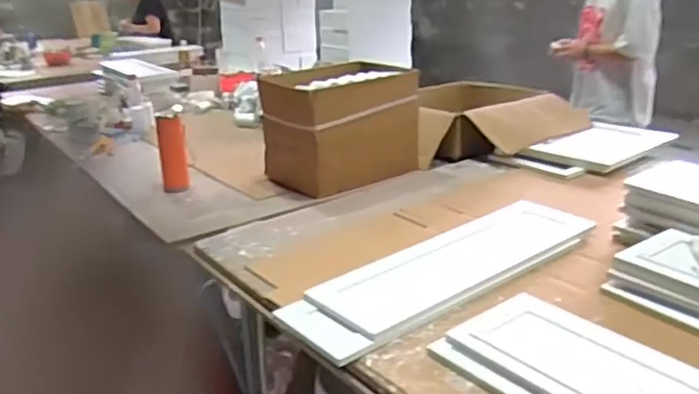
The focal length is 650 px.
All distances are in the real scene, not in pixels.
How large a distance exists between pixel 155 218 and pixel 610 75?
1798mm

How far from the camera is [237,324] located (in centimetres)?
155.4

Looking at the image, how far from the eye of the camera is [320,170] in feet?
5.134

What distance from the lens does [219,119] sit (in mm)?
2441

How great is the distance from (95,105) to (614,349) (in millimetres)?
1946

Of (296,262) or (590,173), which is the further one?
(590,173)

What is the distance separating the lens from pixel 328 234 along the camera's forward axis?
1360 millimetres

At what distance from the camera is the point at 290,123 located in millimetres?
1574

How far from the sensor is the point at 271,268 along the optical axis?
1219mm

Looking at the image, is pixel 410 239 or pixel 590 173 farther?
pixel 590 173

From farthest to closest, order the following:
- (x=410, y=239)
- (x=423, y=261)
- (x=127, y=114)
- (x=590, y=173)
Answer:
(x=127, y=114) > (x=590, y=173) > (x=410, y=239) > (x=423, y=261)

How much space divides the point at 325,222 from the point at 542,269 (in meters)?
0.478

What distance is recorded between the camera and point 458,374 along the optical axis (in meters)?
0.886

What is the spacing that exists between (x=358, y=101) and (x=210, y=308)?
63.3 centimetres

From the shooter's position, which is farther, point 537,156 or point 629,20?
point 629,20

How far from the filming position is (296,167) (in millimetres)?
1624

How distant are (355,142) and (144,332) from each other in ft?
2.303

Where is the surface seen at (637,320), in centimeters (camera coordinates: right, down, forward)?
(44.2, 19.0, 99.4)

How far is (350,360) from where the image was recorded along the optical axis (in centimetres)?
92.7

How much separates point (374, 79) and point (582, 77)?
4.189 feet

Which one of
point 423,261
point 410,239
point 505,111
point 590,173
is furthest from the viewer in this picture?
point 505,111

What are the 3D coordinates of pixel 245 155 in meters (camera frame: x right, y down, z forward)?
(-0.318, -0.127, 1.973)

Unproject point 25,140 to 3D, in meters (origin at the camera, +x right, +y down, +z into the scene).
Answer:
(-1.308, -0.227, 2.612)
